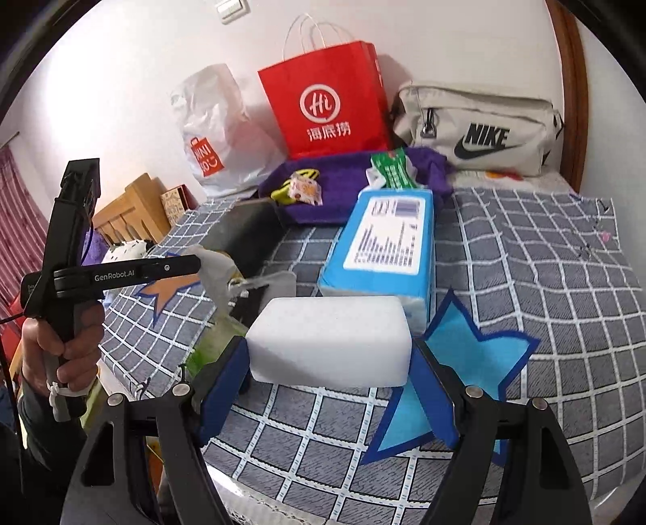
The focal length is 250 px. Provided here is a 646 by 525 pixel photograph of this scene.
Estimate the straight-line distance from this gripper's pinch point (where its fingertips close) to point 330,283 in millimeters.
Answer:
82

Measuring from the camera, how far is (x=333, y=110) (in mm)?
417

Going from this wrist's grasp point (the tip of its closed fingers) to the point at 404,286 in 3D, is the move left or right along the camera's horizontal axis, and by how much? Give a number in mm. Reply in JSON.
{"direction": "right", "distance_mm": 57}

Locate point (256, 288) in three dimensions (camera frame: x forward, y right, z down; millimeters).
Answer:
(302, -90, 17)

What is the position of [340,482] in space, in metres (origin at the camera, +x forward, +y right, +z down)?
(0.132, 0.009, 0.149)

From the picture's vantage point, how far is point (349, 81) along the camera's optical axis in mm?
363

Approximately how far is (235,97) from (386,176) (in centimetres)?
37.7

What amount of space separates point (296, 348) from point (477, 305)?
18.4 centimetres

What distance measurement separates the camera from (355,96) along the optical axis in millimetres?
384

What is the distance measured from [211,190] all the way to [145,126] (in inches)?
21.23

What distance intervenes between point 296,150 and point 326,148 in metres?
0.08

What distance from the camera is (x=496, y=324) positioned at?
0.595 feet

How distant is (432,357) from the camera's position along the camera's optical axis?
9.2cm

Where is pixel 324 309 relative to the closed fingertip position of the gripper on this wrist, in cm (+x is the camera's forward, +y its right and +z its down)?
(0.4, -0.3, -1.8)

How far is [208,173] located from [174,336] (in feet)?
1.35

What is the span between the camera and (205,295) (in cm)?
32.4

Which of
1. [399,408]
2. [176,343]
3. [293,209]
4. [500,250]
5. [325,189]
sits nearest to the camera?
[399,408]

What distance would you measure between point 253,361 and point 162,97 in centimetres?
94.5

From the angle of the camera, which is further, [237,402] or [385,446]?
[237,402]

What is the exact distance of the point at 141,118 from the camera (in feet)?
2.02

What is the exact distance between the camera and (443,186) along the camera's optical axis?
31.4 cm

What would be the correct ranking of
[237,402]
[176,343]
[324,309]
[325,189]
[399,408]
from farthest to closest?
[325,189]
[176,343]
[237,402]
[399,408]
[324,309]

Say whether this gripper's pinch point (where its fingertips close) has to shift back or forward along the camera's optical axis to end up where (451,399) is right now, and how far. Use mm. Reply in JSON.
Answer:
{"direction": "back", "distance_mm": 63}

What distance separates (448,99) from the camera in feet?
1.08

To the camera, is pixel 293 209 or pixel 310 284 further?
pixel 293 209

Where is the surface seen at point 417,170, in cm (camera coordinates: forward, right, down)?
(40.3, 16.2, -19.0)

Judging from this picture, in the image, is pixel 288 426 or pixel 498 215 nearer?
pixel 288 426
